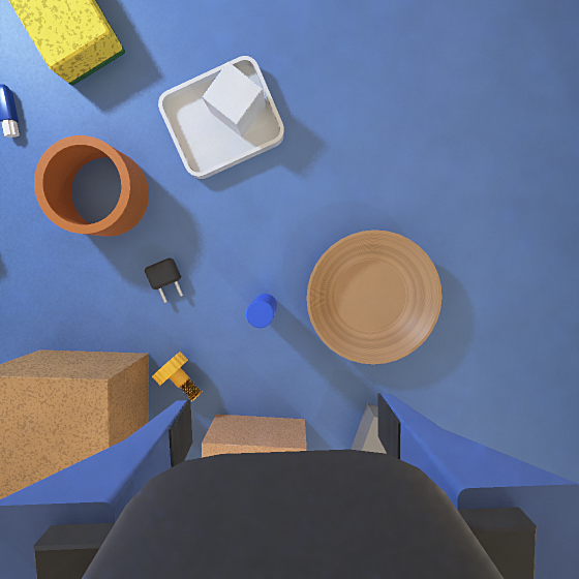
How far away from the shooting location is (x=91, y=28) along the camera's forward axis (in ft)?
1.208

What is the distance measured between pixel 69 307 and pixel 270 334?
0.739ft

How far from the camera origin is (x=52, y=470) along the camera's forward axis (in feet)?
1.131

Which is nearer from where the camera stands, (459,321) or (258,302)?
(258,302)

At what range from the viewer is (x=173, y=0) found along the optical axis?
0.402 metres

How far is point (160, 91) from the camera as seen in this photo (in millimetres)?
409

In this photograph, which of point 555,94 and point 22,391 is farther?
point 555,94

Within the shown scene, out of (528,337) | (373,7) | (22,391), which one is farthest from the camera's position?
(528,337)

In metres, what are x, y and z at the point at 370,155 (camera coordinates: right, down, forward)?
(0.087, -0.143, 0.412)

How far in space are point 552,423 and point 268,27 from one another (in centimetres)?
53.1

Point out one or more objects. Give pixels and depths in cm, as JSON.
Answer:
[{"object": "plate", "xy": [374, 297], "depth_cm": 42.0}, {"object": "cylinder", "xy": [262, 310], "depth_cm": 35.6}, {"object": "bolt", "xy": [177, 375], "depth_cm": 40.7}, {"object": "tray", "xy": [210, 134], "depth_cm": 40.9}, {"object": "block", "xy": [235, 99], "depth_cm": 36.6}, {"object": "plug", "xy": [163, 276], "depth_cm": 41.0}]

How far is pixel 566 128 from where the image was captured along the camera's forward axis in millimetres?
408

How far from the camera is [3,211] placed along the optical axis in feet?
1.382

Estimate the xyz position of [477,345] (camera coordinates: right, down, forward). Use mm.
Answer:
(208, 62, 427)

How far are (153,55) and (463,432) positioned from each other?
0.532 meters

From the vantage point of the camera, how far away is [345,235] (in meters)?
0.419

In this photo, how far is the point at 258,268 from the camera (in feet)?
1.388

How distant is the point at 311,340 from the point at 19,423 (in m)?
0.285
